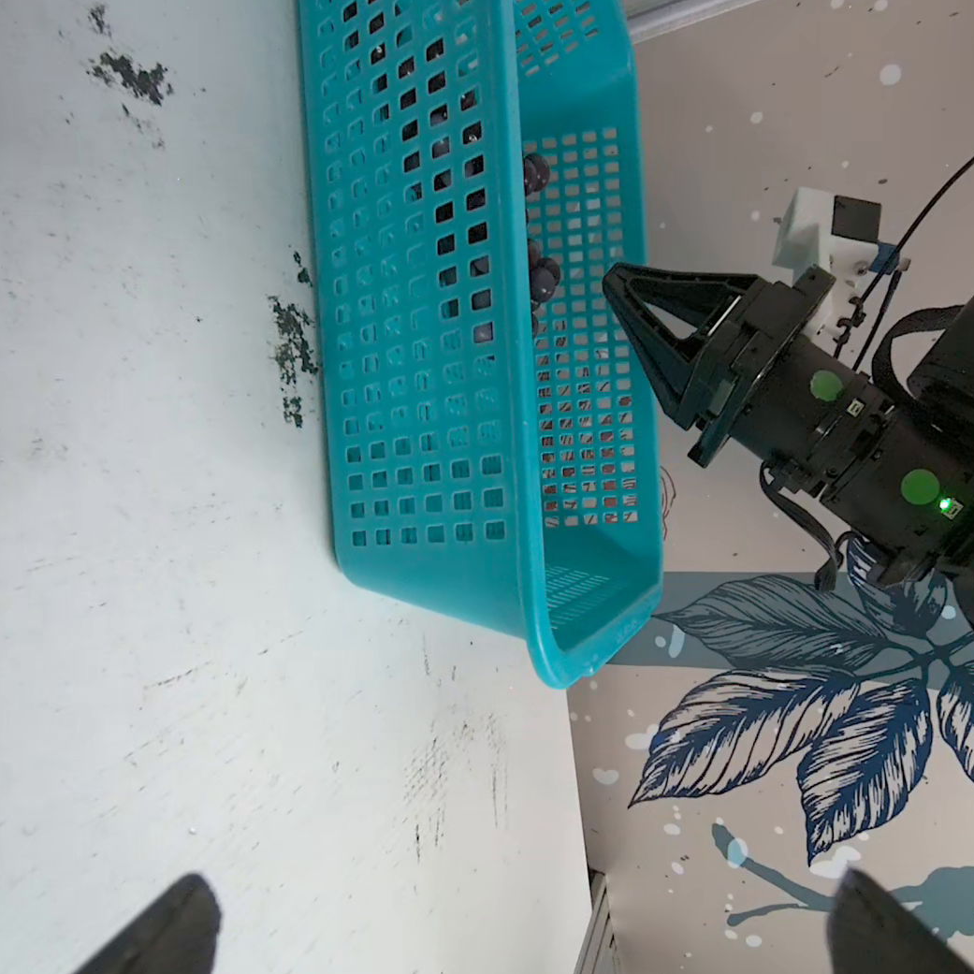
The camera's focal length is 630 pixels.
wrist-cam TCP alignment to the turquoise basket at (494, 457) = 8 mm left / 15 mm up
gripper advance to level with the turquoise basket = 142 mm
